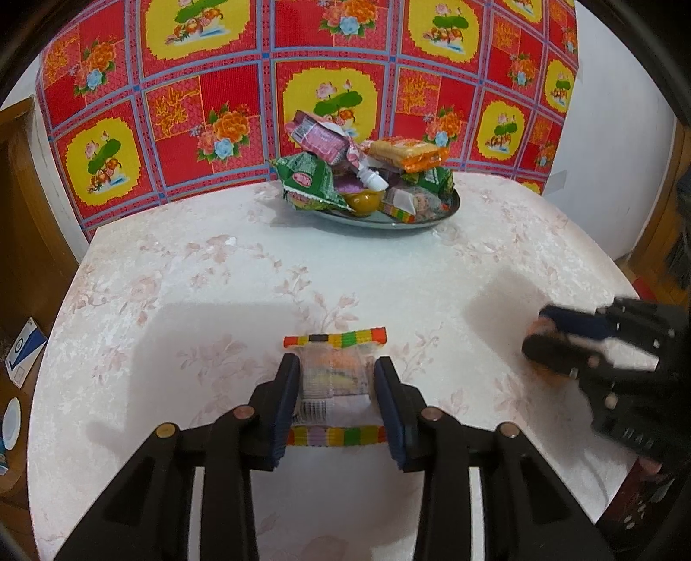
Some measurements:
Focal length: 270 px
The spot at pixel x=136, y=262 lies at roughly 7.2 in from the camera.
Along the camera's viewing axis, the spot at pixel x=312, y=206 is 7.2 in out.
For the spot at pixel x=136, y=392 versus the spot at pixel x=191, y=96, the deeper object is the spot at pixel x=191, y=96.
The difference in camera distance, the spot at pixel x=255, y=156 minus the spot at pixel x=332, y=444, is 7.0 in.
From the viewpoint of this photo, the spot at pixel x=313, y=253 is 7.4 in away.
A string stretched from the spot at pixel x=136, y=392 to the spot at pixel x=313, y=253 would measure 5.9 in.
